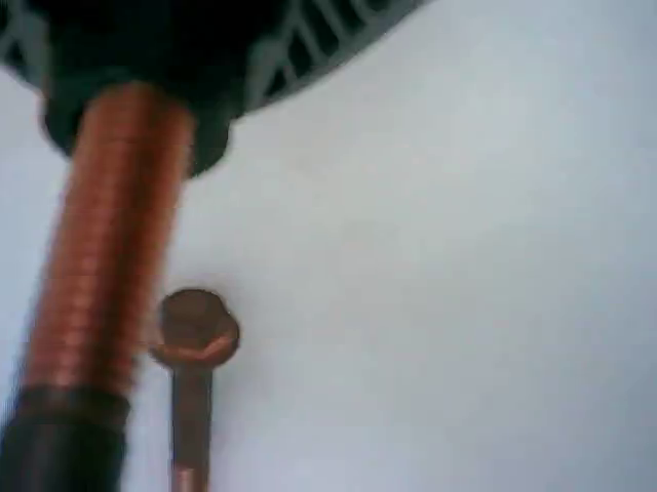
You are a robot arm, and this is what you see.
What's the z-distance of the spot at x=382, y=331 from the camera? It's about 21.0 cm away.
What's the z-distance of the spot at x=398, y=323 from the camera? It's about 21.0 cm away.
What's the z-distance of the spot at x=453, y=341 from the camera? It's about 21.1 cm away.
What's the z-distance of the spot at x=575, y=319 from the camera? It's about 21.1 cm away.
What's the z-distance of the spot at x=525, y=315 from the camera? It's about 21.0 cm away.
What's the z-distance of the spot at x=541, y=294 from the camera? It's about 21.0 cm away.
